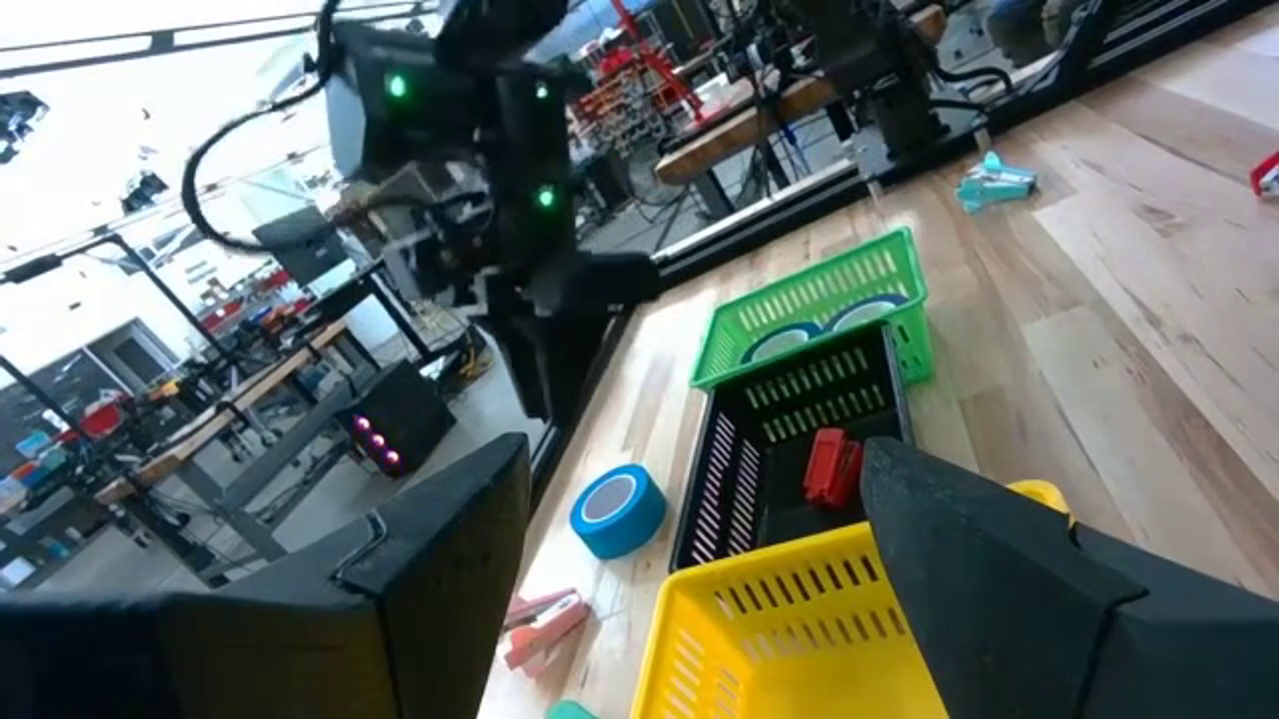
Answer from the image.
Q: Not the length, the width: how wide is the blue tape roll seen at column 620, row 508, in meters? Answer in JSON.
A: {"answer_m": 0.055}
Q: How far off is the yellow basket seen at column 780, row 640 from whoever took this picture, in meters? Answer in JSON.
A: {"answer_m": 0.273}
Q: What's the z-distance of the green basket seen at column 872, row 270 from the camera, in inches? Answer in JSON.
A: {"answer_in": 17.9}
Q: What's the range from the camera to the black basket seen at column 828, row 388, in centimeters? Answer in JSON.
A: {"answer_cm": 38.4}
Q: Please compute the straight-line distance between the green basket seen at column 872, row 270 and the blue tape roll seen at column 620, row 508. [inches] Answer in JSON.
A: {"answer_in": 9.4}
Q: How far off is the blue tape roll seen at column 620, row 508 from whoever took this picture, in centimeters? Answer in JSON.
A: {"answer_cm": 40.9}
